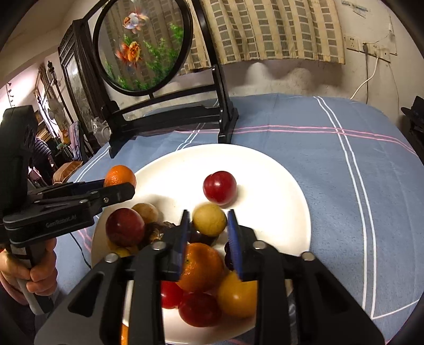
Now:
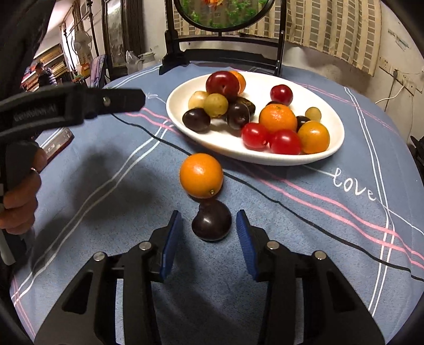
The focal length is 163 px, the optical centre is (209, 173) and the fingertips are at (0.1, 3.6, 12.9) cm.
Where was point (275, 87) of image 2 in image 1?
[208, 180]
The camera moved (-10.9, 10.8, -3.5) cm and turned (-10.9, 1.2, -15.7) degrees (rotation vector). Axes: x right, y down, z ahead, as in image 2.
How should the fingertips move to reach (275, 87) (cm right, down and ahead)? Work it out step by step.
Match in image 1: (208, 180)
Lens distortion: too large to triangulate
Estimated depth: about 21.5 cm
Right of the camera: about 10.3 cm
Down from the camera: about -13.3 cm
Offset = (right, down, depth) - fingertips = (10.3, -13.3, 21.5) - (0.1, 3.6, 12.9) = (10.2, -16.9, 8.6) cm
Between the fingers? no
